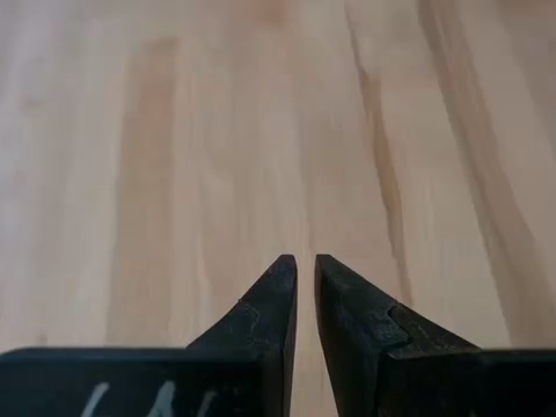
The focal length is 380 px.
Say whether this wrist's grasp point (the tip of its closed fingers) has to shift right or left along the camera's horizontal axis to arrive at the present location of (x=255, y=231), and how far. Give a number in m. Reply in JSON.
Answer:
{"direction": "left", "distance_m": 0.023}

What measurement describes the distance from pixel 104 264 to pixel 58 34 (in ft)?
0.824

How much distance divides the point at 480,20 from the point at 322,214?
16.5 cm

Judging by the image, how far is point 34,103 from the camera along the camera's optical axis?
0.335 meters

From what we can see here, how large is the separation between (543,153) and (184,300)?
0.223 m

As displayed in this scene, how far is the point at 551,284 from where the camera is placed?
0.604ft

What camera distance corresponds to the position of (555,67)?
0.221 m

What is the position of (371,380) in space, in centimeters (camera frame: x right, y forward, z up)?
(1.6, 6.3, -2.9)

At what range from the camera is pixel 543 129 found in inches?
8.29

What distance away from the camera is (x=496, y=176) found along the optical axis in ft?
0.684

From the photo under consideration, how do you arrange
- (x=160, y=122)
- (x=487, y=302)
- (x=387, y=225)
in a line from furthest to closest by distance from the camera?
(x=160, y=122) > (x=387, y=225) > (x=487, y=302)

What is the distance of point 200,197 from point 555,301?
0.207 meters

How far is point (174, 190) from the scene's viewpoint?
262 millimetres

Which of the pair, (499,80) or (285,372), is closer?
(285,372)

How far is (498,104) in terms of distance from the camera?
22.2 cm

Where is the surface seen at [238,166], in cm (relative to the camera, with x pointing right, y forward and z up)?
(-2.7, 25.5, 2.9)

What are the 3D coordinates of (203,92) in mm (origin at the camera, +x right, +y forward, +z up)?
(-57, 286, 89)

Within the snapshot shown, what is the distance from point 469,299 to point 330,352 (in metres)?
0.135

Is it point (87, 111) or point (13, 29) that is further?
point (13, 29)

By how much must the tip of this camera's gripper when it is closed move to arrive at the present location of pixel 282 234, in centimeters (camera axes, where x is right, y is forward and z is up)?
(-0.6, 12.1, 0.4)

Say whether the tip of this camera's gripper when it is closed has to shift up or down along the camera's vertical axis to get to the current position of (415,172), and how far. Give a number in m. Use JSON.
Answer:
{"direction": "up", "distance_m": 0.042}

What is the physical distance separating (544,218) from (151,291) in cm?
23.0

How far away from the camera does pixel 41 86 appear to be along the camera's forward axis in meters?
0.341

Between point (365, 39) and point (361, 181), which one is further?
point (365, 39)

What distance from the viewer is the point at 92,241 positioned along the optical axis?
26.6 centimetres

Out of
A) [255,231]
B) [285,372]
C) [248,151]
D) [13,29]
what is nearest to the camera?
[285,372]

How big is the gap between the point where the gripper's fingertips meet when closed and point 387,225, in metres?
0.119
